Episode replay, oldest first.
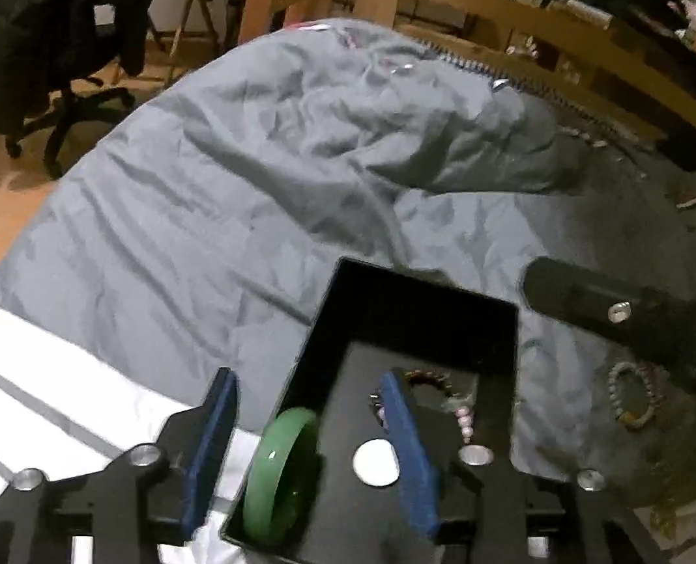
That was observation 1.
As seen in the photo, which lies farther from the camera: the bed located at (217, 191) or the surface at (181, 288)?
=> the bed located at (217, 191)
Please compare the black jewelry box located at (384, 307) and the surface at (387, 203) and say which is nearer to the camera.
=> the black jewelry box located at (384, 307)
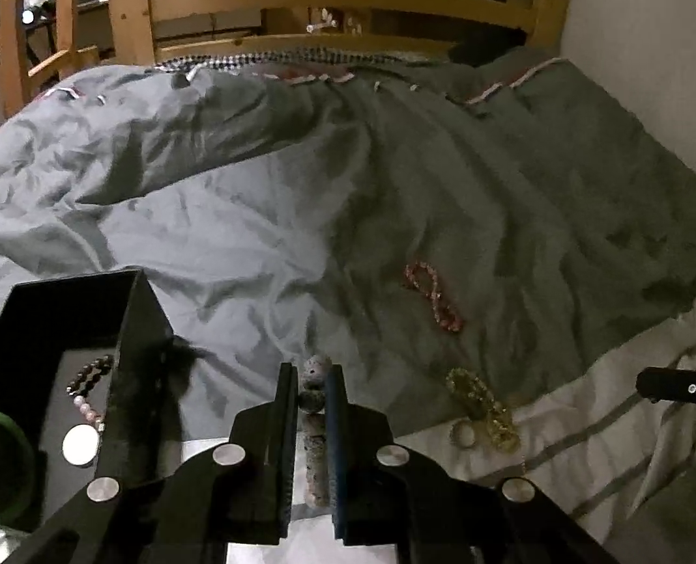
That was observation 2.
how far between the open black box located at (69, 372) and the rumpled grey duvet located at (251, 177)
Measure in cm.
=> about 25cm
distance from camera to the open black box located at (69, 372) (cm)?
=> about 25cm
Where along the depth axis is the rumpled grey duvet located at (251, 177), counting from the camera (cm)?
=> about 39cm
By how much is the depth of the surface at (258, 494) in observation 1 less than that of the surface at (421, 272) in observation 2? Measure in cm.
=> 20cm
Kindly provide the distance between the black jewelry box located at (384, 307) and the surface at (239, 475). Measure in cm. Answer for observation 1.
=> about 14cm
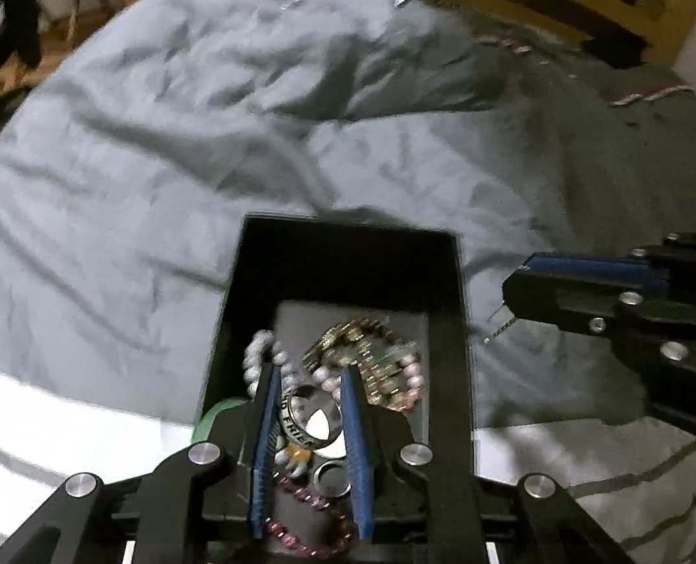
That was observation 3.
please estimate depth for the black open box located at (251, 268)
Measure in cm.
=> about 22cm
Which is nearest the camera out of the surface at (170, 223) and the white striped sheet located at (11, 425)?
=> the white striped sheet located at (11, 425)
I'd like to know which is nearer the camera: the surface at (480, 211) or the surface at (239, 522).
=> the surface at (239, 522)
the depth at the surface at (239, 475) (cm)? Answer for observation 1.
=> about 20cm
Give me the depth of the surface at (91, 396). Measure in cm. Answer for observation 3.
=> about 19cm
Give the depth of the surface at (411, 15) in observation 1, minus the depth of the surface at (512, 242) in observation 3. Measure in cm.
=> 140cm
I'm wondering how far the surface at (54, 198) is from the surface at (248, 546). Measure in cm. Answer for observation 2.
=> about 39cm
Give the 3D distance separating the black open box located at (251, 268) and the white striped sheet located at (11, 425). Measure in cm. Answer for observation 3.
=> about 17cm
